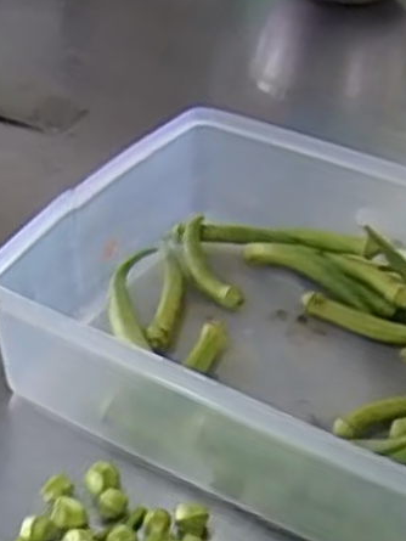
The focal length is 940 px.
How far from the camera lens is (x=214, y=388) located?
0.528 meters

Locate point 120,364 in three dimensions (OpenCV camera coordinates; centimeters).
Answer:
(-4.7, 5.4, 56.1)

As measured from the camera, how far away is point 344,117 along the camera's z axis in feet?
3.340

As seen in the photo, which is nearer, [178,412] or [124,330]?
[178,412]

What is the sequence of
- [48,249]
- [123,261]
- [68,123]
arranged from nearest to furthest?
[48,249] < [123,261] < [68,123]

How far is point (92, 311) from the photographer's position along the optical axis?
75.3 cm

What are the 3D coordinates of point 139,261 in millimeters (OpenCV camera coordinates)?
(-52, -7, 776)

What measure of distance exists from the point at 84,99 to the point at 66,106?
0.030 meters

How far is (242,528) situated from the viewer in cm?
58.8

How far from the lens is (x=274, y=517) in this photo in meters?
0.576

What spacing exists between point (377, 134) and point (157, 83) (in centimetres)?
25.7

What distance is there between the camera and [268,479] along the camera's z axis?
56.6cm

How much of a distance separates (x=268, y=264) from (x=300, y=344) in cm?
8.3

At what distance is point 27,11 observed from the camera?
139.1 centimetres

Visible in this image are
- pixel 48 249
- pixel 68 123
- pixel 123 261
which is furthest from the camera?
pixel 68 123

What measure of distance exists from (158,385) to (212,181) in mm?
296

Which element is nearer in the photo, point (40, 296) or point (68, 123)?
point (40, 296)

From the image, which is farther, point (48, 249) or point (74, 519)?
point (48, 249)

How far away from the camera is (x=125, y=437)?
0.615m

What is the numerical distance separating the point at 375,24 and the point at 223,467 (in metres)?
0.867

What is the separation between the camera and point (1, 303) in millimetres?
594

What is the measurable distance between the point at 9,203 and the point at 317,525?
0.450 metres

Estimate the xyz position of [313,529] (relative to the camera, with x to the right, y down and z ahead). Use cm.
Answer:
(6.6, 15.3, 56.2)
